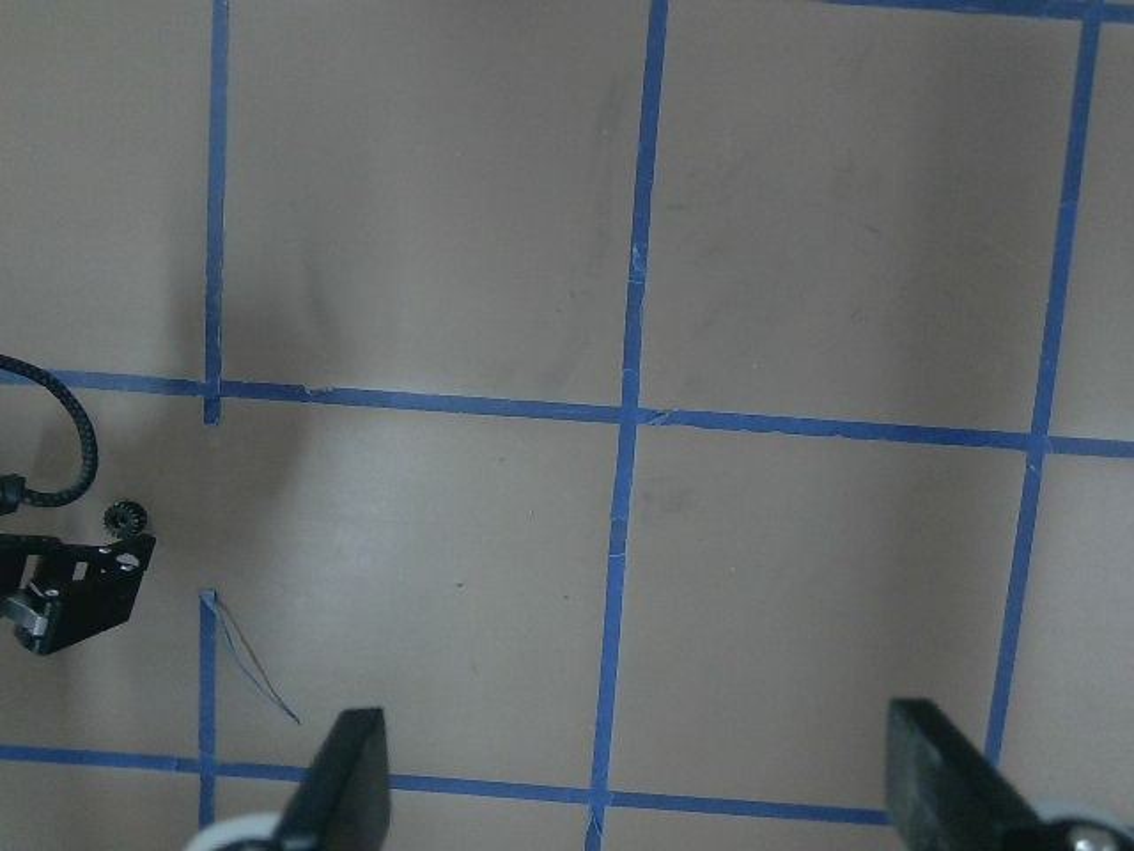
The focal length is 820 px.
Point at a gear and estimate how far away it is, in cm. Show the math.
Pixel: (124, 518)
Edges: (106, 529), (144, 510)
Apparent size = √((144 − 106)² + (529 − 510)²) = 42 px
True size ≈ 2.6 cm
Distance = focal length × true size ÷ apparent size = 820 × 2.6 ÷ 42 = 50.8 cm
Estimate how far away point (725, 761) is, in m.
0.51
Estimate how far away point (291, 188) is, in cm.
47.0
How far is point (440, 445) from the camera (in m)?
0.49
